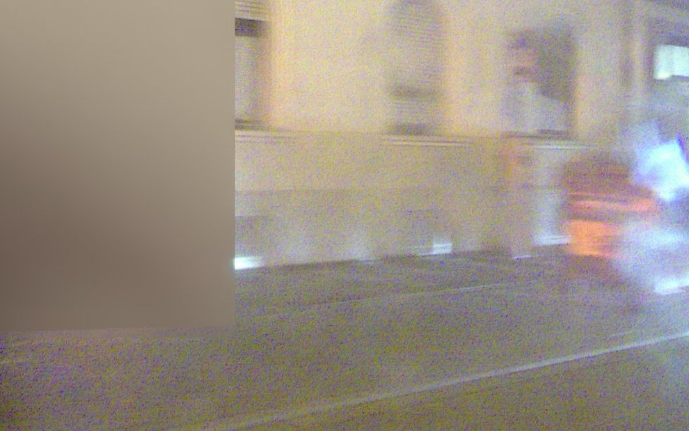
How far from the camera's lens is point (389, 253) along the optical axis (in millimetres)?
9371

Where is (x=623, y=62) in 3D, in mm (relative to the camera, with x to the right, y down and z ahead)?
(4821, -2548, 11842)

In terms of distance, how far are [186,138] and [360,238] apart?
2689 millimetres

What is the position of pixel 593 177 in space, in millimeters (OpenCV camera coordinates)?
(2433, -365, 6811)

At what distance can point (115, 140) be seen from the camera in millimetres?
7347

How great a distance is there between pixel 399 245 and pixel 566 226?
2796 mm

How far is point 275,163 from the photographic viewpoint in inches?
332

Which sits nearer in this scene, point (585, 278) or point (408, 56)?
point (585, 278)

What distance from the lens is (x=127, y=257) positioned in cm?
742

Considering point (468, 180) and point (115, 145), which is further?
point (468, 180)

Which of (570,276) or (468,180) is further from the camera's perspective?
(468,180)

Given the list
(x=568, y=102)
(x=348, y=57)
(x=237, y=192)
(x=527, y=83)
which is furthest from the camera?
(x=568, y=102)

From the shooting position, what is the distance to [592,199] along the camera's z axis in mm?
6854

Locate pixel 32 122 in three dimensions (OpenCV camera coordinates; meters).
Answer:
(-3.22, -0.92, 6.90)

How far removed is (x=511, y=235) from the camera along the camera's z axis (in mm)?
9903

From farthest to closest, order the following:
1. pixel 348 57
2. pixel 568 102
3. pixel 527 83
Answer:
pixel 568 102
pixel 527 83
pixel 348 57

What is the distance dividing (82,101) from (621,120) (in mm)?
9043

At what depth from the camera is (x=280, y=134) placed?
842 centimetres

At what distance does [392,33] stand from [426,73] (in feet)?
2.67

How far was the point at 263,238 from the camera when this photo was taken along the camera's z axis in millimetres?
8387

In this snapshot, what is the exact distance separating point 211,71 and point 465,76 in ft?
12.7

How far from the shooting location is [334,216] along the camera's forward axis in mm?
8888

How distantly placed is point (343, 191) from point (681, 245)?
398 centimetres
